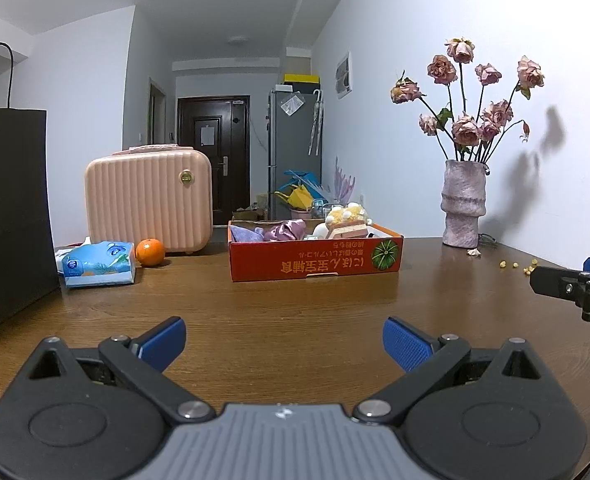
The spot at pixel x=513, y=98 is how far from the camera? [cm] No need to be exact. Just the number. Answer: 71
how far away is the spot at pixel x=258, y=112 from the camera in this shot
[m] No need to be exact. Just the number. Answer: 4.68
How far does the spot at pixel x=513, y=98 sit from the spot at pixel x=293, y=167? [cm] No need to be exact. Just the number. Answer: 264
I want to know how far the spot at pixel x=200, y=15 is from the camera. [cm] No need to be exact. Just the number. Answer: 265
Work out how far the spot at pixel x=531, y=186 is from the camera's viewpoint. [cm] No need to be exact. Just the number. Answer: 70
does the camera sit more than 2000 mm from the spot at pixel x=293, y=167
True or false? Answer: True.
